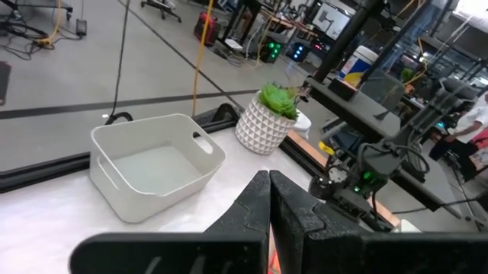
### What is the separation between the fingertips and the white bin at column 153, row 167? Use a full sentence.
Measured at the fingertips, my distance to the white bin at column 153, row 167 is 39.6 centimetres.

